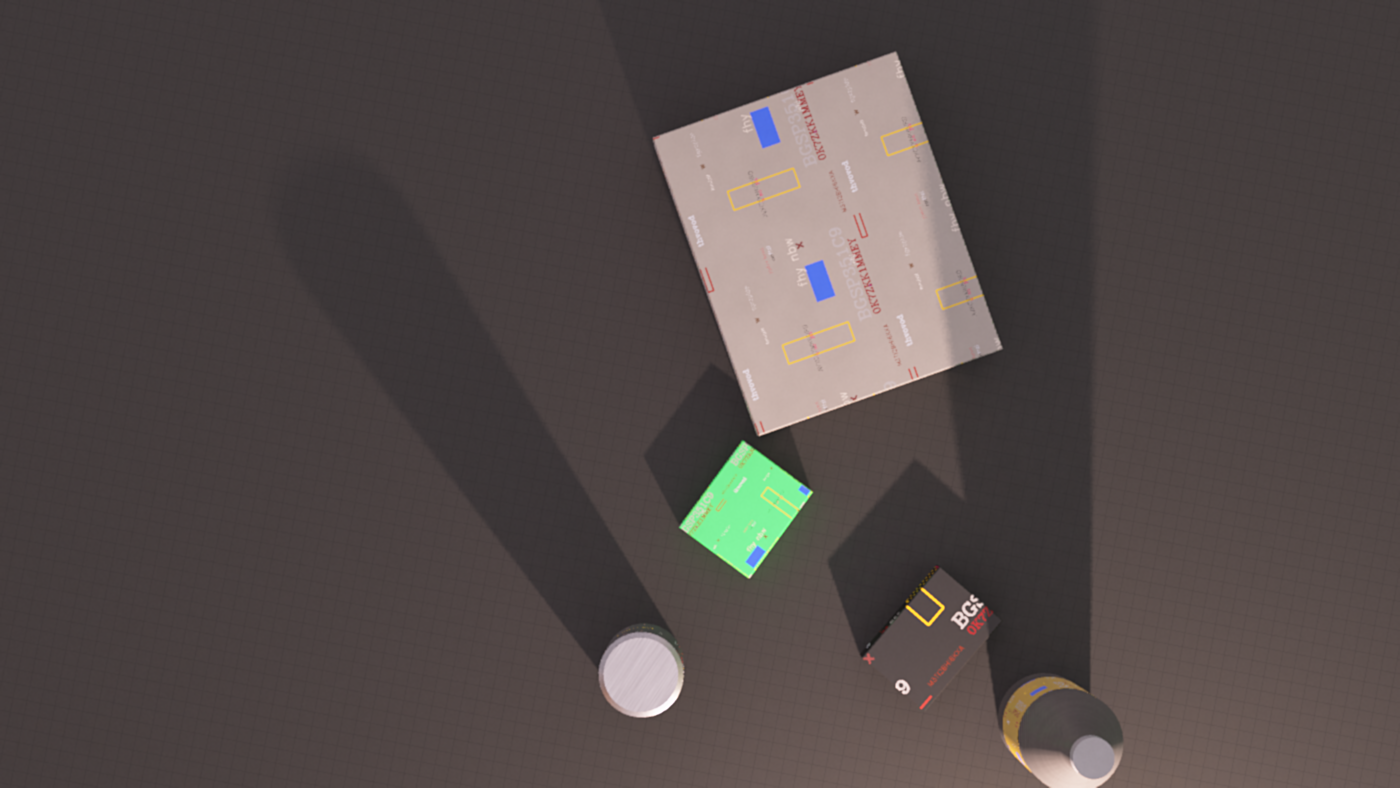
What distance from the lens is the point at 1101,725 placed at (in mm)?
2155

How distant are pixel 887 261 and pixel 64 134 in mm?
685

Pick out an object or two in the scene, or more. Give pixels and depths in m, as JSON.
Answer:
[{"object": "can", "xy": [642, 670], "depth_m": 2.255}]

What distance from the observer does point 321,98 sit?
2.386 meters

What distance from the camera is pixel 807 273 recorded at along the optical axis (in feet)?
7.612

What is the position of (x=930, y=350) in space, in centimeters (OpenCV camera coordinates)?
(18.4, -3.5, 231.9)

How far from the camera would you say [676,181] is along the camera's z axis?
2.322 m

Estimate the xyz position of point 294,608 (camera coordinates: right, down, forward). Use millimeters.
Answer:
(-333, 176, 2378)

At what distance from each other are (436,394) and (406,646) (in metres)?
0.208

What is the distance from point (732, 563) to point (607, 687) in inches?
6.55

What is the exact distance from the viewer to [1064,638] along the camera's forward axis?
2377mm

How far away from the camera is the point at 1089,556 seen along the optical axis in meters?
2.378

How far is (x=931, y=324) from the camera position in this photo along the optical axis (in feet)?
7.609

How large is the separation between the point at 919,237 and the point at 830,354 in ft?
0.386

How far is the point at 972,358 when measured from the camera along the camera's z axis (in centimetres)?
231.9
